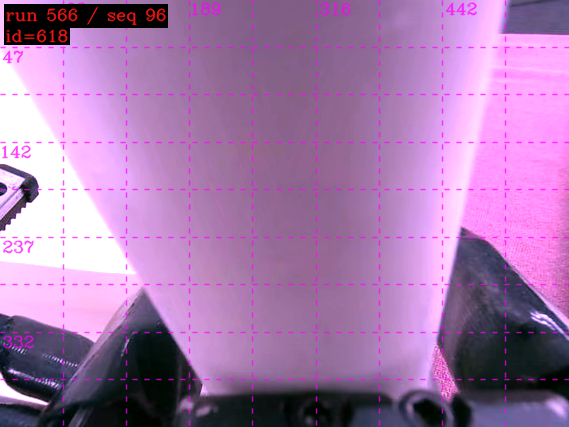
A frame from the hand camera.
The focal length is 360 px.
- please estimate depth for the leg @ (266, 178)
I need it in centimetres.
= 4.7
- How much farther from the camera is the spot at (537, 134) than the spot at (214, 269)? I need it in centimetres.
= 27.2
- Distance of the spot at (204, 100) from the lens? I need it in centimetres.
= 4.3
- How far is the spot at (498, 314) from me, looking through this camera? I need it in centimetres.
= 5.9
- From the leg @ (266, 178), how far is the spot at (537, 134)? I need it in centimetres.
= 37.2
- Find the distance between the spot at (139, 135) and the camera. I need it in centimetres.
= 4.6
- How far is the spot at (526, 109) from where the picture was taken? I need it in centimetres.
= 37.3
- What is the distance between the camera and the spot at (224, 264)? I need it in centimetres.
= 5.5
